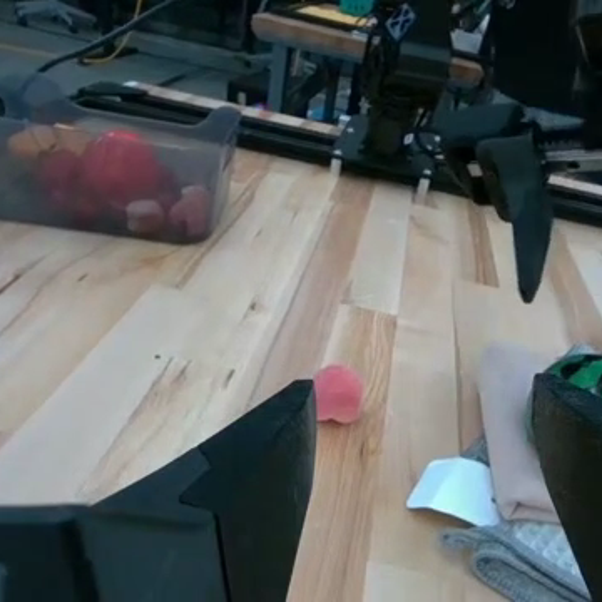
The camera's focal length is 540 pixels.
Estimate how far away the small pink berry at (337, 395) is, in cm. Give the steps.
Physical size: about 3.3 cm
Endpoints: (337, 363), (337, 423)
Apparent size = 423 - 363 = 60 px
Distance from the camera = focal length * physical size / apparent size = 540 * 3.3 / 60 = 29.7 cm
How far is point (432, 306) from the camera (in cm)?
43.2
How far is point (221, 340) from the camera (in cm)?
34.6
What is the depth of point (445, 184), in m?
0.664
